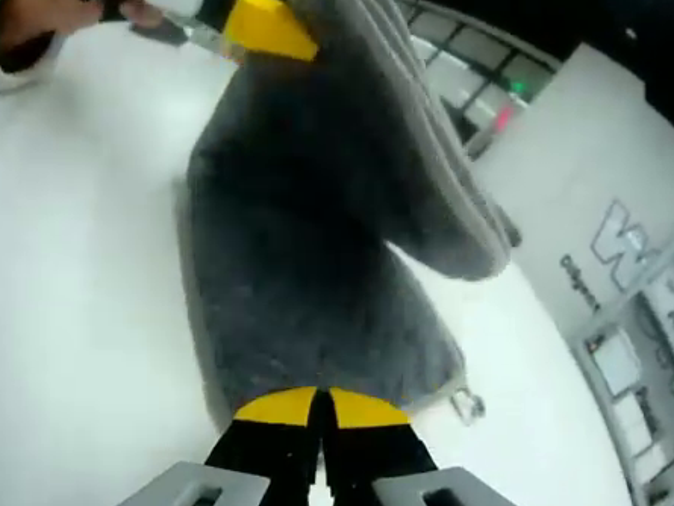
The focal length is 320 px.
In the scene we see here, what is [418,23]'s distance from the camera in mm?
3758

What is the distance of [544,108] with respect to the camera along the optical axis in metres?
2.11

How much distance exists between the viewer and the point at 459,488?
0.05 m

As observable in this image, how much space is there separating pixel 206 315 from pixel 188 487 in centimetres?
9.0

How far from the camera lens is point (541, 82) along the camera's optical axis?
259.1cm

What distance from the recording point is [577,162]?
6.512 feet

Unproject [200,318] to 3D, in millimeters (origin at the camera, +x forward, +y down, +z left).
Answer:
(136, 31, 62)

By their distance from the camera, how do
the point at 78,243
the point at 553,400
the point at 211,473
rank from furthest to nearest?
the point at 553,400, the point at 78,243, the point at 211,473

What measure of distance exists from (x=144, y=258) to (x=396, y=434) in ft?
0.43

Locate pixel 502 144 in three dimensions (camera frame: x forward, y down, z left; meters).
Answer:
(2.386, -0.908, -1.433)

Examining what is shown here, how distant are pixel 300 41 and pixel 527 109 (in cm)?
289.1

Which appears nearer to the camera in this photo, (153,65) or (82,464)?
(82,464)

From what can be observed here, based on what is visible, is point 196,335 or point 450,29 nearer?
point 196,335

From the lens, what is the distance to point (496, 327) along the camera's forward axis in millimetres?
394

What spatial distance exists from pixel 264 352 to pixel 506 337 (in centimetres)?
39.6

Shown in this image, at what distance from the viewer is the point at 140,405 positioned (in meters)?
0.09

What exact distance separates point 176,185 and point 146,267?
0.07 metres

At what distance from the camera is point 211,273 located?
5.62 inches

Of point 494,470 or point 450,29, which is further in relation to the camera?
point 450,29

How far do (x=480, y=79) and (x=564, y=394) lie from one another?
380.4cm

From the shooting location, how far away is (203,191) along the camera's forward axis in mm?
175

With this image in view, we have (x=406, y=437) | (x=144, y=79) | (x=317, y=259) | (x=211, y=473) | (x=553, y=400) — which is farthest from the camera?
(x=553, y=400)

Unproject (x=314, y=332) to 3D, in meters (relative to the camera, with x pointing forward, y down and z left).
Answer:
(0.143, 0.036, 0.010)
